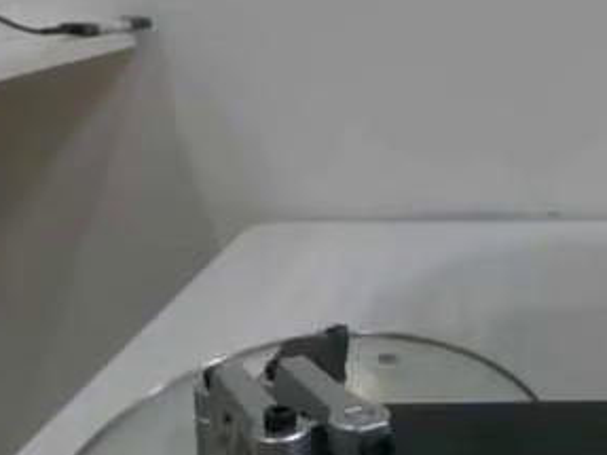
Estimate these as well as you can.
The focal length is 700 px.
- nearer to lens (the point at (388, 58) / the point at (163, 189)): the point at (388, 58)
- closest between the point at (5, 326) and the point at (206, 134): the point at (206, 134)
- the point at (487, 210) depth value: 0.71 metres
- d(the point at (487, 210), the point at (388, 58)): 0.19 metres
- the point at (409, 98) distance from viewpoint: 0.69 metres
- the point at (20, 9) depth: 0.79 metres
